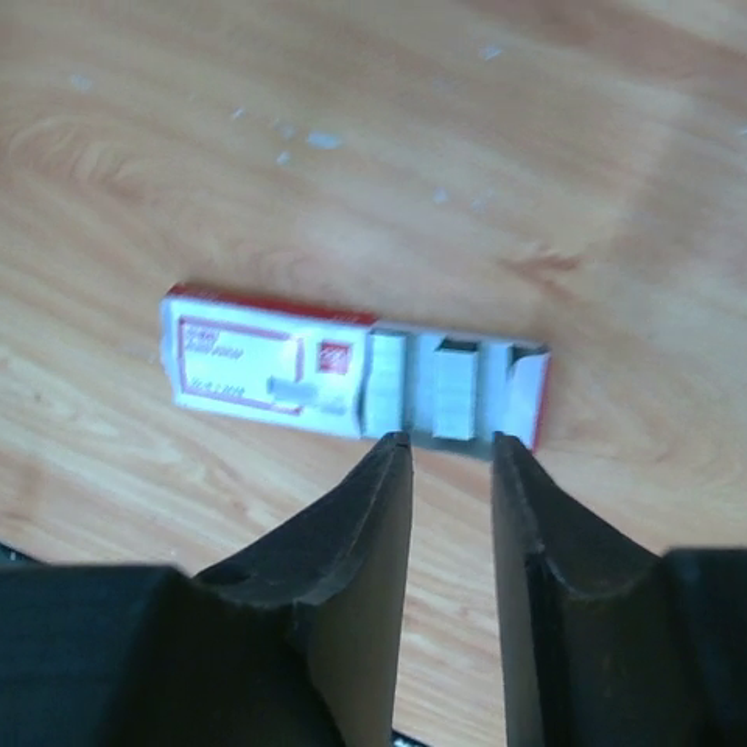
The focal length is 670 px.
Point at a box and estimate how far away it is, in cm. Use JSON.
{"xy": [318, 369], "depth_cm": 20.7}
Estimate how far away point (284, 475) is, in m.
0.241
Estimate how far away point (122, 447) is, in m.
0.252
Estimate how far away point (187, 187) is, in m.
0.208
